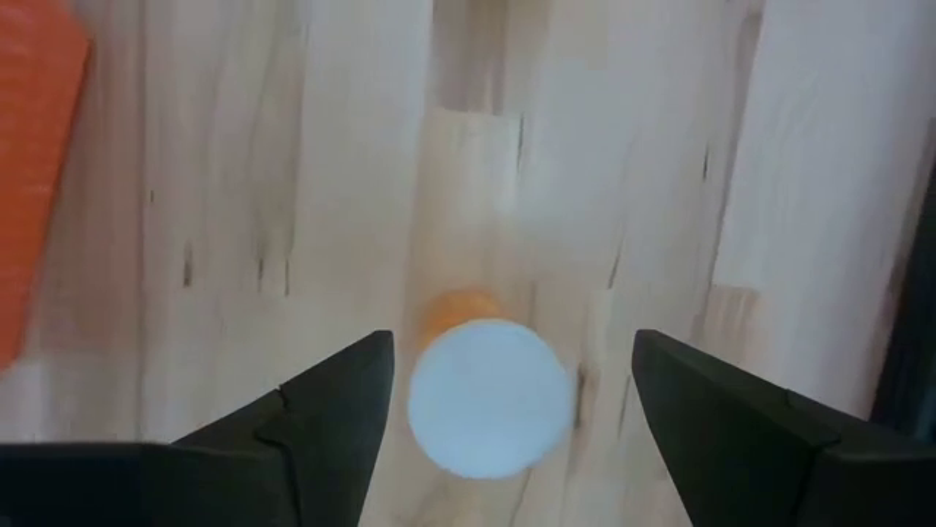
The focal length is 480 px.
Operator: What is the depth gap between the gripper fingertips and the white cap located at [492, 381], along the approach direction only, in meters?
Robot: 0.013
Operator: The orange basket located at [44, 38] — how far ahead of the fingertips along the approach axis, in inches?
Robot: 2.0
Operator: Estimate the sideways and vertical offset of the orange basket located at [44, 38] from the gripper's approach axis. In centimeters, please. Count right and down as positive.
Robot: [-13.1, -6.9]
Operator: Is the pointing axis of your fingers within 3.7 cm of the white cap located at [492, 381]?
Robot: yes
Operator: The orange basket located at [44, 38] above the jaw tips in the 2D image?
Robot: yes
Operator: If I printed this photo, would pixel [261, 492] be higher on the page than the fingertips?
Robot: no
